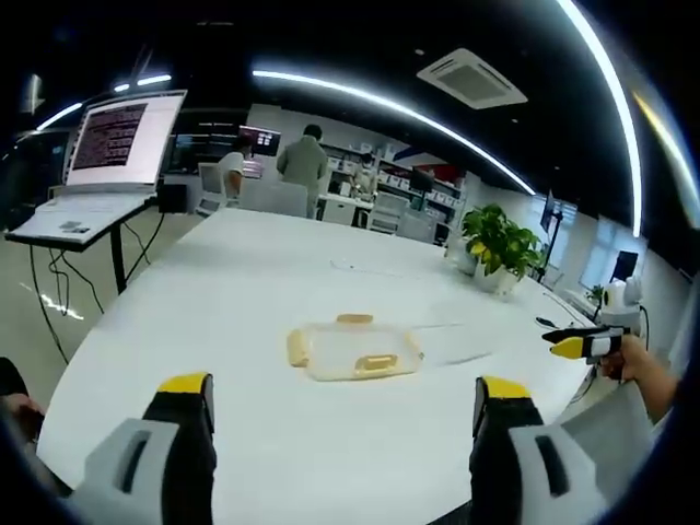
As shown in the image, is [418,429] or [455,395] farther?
[455,395]

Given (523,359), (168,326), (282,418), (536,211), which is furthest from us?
(536,211)

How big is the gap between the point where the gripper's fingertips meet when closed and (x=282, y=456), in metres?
0.133

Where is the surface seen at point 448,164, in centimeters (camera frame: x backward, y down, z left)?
(-572.2, -309.5, -298.3)

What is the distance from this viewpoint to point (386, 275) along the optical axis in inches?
25.91

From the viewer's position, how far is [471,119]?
10.326ft

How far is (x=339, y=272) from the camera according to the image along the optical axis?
0.591 metres

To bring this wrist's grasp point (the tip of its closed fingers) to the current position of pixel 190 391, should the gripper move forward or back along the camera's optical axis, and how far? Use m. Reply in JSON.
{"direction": "back", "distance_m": 0.051}

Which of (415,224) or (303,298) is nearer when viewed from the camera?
(303,298)

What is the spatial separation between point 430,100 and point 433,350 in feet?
14.262

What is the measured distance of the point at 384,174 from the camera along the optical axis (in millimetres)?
5459

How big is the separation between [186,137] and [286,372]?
5677 mm

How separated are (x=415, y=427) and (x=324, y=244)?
66.9 cm

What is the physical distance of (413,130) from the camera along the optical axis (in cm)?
490.2

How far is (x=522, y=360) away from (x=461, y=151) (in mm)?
6436

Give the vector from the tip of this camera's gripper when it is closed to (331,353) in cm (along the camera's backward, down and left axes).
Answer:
(-18.2, 6.4, 1.8)

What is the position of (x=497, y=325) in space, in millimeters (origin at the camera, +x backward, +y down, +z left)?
(-508, 145, -402)

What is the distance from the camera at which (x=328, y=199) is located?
2.986 m

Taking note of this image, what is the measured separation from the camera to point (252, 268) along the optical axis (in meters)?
0.488

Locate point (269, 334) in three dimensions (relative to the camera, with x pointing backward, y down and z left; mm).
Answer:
(-312, 91, 111)

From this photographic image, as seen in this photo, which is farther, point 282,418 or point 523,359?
point 523,359

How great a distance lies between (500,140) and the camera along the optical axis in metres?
3.354

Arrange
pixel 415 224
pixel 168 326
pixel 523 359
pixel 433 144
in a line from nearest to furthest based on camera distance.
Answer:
1. pixel 168 326
2. pixel 523 359
3. pixel 415 224
4. pixel 433 144

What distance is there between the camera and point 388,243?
1.084m

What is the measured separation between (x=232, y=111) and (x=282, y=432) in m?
5.988

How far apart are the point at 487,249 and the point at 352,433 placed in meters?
0.760

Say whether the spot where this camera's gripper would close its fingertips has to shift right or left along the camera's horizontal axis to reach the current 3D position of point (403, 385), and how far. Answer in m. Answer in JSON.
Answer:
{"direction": "right", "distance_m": 0.079}
